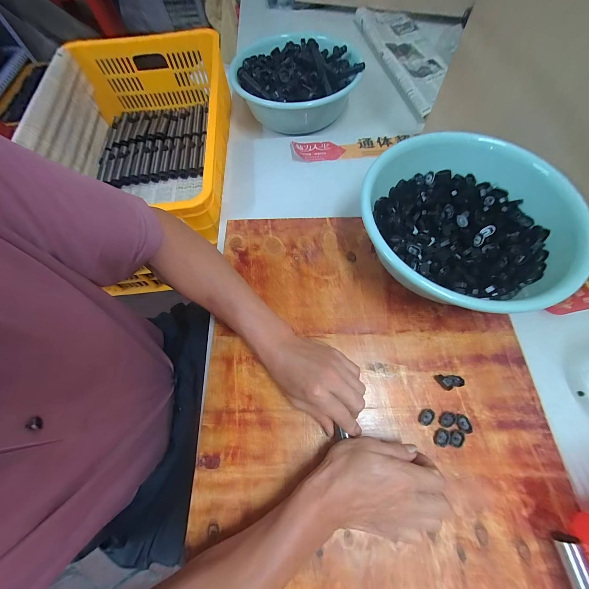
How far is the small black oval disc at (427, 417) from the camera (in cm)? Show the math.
Edges: (426, 408), (426, 426)
True size ≈ 2.4 cm
Apparent size = 426 - 408 = 18 px
Focal length ≈ 250 px
Distance from the camera = focal length · true size / apparent size = 250 · 2.4 / 18 = 33.3 cm
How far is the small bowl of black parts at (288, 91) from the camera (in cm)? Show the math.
Edges: (230, 67), (365, 67)
True size ≈ 32.5 cm
Apparent size = 365 - 230 = 135 px
Distance from the camera = focal length · true size / apparent size = 250 · 32.5 / 135 = 60.2 cm
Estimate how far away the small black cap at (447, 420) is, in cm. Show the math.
Edges: (438, 419), (457, 419)
True size ≈ 2.5 cm
Apparent size = 457 - 438 = 19 px
Distance from the camera = focal length · true size / apparent size = 250 · 2.5 / 19 = 32.9 cm
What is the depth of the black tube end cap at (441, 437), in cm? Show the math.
Edges: (441, 428), (441, 447)
True size ≈ 2.5 cm
Apparent size = 447 - 428 = 19 px
Distance from the camera = focal length · true size / apparent size = 250 · 2.5 / 19 = 32.9 cm
